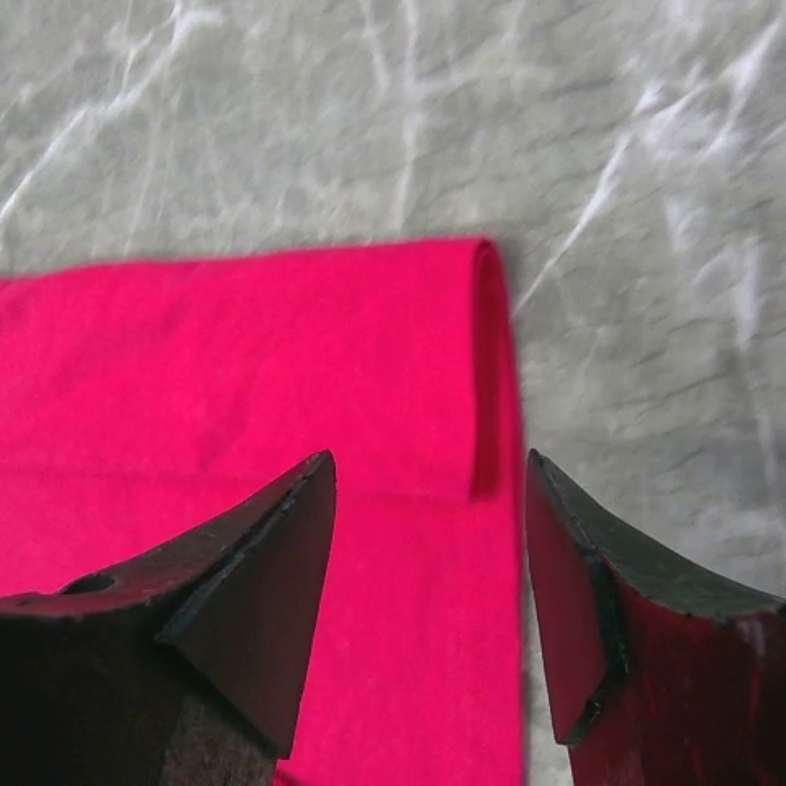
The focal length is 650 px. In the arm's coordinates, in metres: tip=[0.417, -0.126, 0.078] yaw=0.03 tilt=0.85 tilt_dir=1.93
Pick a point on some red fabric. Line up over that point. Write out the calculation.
Red fabric: at (103, 405)
Where the gripper would land: (499, 433)
Offset right in the picture ≈ -0.164 m
Offset up in the picture ≈ 0.002 m
Picture right, in the arm's axes = (cos(yaw), sin(yaw)) = (cos(0.03), sin(0.03)) = (1.000, 0.030)
Picture up, in the arm's axes = (-sin(yaw), cos(yaw)) = (-0.030, 1.000)
Move = offset right × picture right + offset up × picture up = -0.164 × (1.000, 0.030) + 0.002 × (-0.030, 1.000) = (-0.164, -0.003) m
Target = tip + move = (0.417, -0.126) + (-0.164, -0.003) = (0.253, -0.129) m
Distance to move = √((-0.164)² + (-0.003)²) = 0.164 m
Lined up to begin with (within 0.02 m)? 0.164 ≥ 0.02, so no
